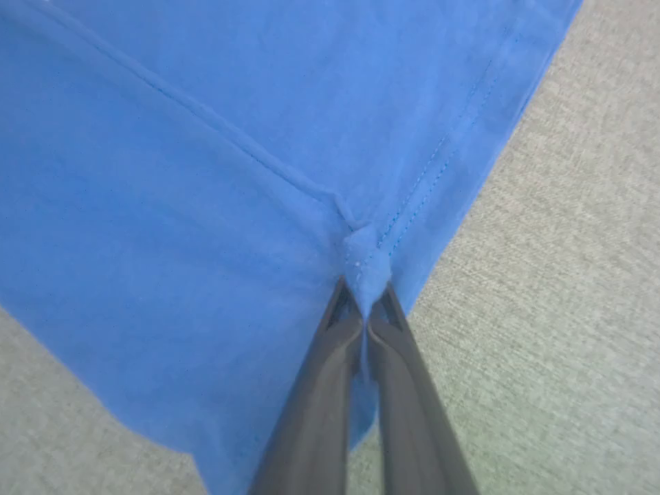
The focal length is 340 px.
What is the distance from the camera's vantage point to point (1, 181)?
4.70 inches

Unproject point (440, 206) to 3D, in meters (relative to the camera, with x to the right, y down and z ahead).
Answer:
(0.036, -0.013, 0.108)

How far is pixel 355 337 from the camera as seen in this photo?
0.077 meters

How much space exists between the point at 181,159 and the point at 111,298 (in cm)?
4.9

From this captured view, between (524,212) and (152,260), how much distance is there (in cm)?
12.0

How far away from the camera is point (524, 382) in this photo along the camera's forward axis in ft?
0.318

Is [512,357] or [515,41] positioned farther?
[515,41]

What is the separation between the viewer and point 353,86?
0.391 ft

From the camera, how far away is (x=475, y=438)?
0.095m

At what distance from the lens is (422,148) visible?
11.3 cm

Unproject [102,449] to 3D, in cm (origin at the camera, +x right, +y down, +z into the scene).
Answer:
(-6.8, 6.1, 10.4)

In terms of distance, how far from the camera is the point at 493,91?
0.117 m

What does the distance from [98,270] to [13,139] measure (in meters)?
0.061

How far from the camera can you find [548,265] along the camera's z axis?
0.103 meters

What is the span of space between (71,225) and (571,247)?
16.2 cm

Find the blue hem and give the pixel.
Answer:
[370,261]

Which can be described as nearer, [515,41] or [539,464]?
[539,464]
